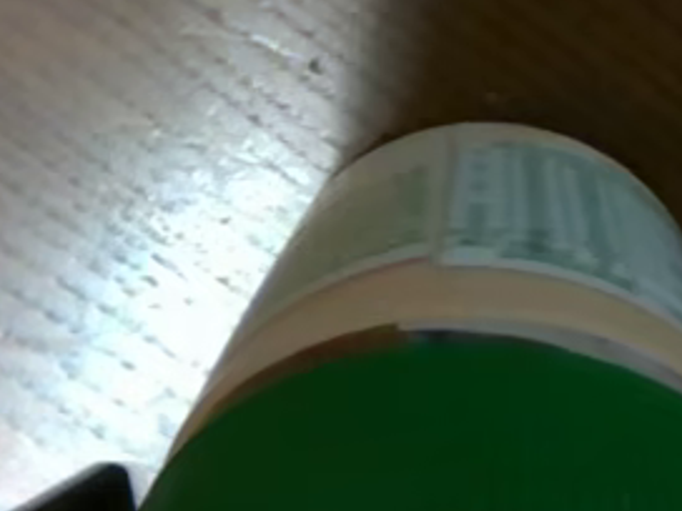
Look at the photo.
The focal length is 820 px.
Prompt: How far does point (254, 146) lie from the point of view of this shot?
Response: 13.2 cm

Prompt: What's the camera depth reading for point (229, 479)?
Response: 6.9 cm

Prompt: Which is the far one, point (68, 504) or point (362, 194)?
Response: point (362, 194)

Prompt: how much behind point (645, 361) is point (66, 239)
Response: 7.3 cm

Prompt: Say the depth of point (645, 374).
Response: 7.2 cm

